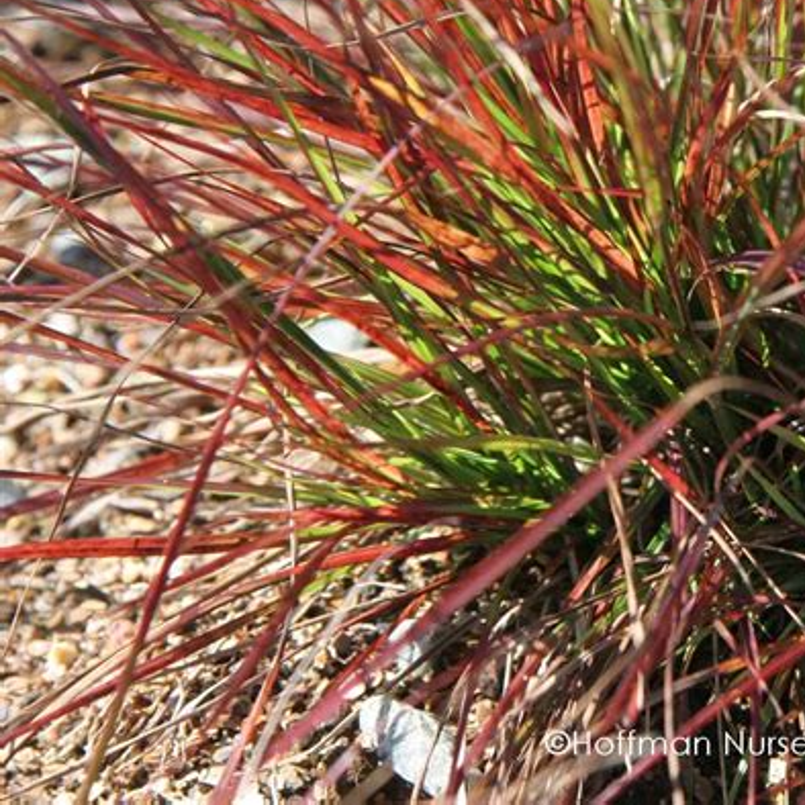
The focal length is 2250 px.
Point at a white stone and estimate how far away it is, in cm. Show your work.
Pixel: (409, 742)
Endpoints: (364, 701), (464, 795)
Apparent size = sqrt((464 - 364)**2 + (795 - 701)**2) = 137 px
True size ~ 3.6 cm
Distance = focal length * true size / apparent size = 2250 * 3.6 / 137 = 59.1 cm
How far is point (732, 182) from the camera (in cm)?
61.4
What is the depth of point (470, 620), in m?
0.60
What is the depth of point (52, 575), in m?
0.70
